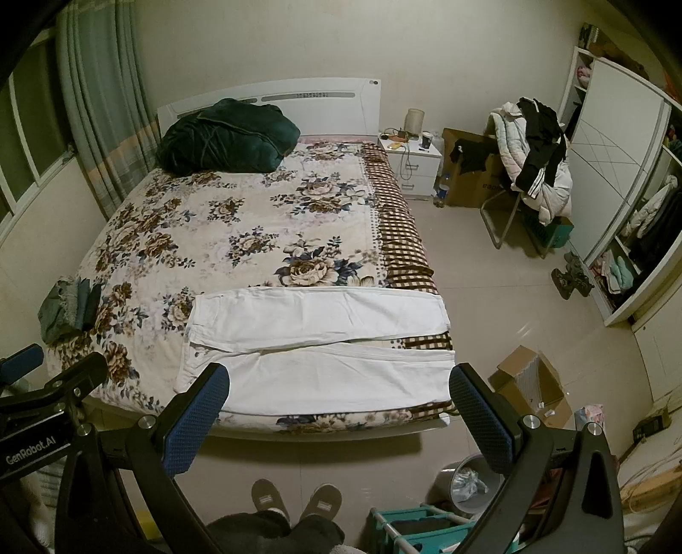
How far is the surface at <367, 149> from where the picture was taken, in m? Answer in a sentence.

Relative to the camera, the surface at <367, 149> sits at a depth of 1.56 m.

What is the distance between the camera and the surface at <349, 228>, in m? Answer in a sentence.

From where the picture was taken, the surface at <349, 228> is about 1.04 m away.

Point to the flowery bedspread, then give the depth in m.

<239, 222>, 1.06 m

